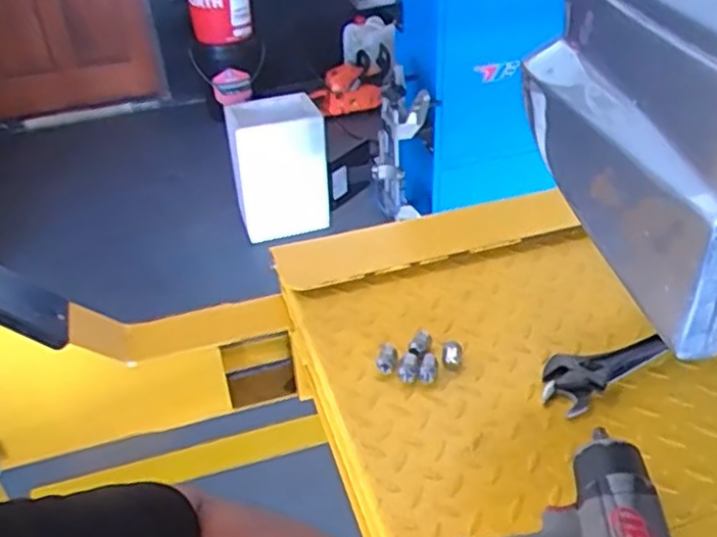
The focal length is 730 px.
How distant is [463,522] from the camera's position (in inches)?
26.43

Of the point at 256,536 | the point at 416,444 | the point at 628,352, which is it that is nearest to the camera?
the point at 256,536

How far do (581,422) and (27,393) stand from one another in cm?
66.6

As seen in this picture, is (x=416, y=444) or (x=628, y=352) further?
(x=628, y=352)

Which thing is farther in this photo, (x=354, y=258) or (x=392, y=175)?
(x=392, y=175)

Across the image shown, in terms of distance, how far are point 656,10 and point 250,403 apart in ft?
2.373

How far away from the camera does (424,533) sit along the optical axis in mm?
673

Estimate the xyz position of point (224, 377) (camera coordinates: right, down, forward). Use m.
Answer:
(-0.184, 0.149, 0.999)

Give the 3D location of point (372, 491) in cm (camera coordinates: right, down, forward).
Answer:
(1.4, 21.9, 71.3)

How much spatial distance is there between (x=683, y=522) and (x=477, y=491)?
186 millimetres

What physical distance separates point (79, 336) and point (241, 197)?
1.919m

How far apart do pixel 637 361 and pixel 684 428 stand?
9.2 cm

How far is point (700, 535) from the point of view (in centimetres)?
65.5

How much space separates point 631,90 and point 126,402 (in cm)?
72.8

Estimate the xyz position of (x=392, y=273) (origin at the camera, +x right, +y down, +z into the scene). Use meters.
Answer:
(0.045, 0.006, 0.954)

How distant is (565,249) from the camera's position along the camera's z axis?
998mm

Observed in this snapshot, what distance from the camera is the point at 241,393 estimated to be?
105.3cm

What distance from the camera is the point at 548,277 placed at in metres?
0.961

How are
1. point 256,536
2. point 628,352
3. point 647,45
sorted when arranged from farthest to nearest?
point 628,352
point 647,45
point 256,536

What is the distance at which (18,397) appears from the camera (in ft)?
2.995

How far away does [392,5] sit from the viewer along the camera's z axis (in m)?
2.582

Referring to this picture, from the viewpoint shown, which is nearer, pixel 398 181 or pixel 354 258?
pixel 354 258

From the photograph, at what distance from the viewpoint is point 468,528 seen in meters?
0.668
